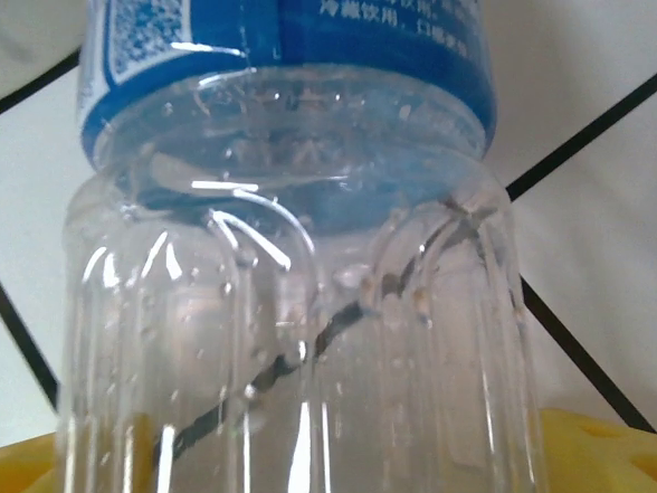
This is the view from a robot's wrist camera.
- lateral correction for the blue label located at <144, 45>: left
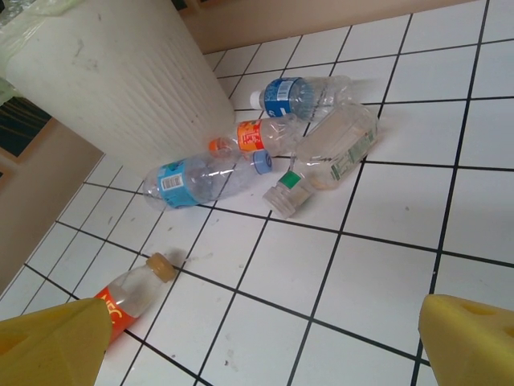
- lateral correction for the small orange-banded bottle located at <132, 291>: left
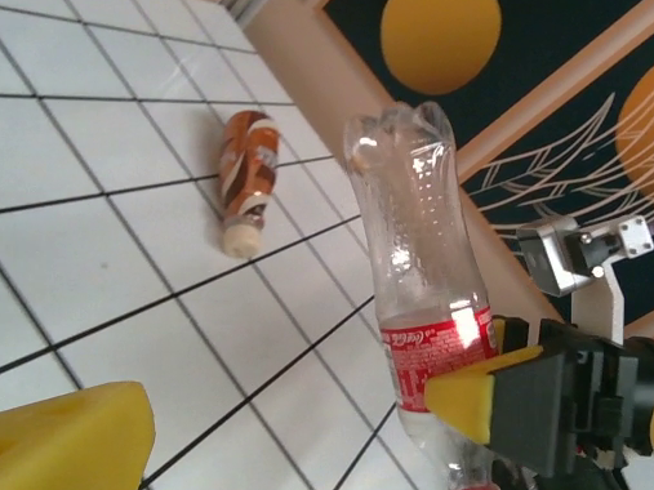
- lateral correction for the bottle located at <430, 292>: right
